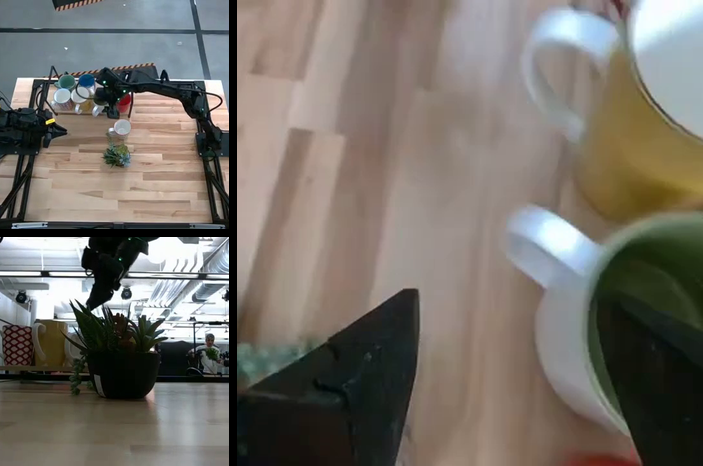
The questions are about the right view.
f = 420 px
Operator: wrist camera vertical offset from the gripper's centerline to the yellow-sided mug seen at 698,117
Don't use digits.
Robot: up: four centimetres
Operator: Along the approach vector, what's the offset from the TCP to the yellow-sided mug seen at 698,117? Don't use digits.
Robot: six centimetres
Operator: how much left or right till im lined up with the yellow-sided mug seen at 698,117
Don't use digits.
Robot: right: seven centimetres
